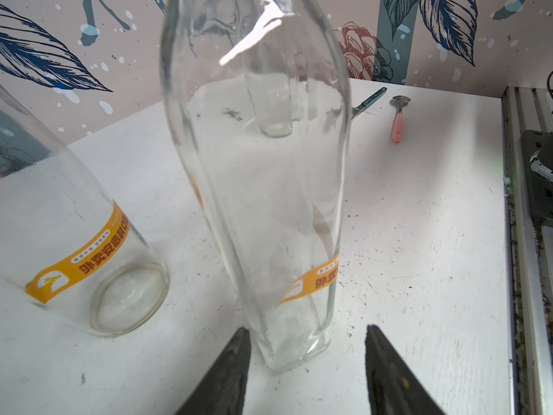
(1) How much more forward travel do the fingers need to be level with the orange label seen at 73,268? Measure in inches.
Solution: Roughly 2.0 inches.
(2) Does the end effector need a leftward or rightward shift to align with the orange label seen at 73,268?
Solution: Left.
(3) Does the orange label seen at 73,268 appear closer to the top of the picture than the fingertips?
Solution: Yes.
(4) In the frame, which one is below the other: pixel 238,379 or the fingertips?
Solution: Pixel 238,379.
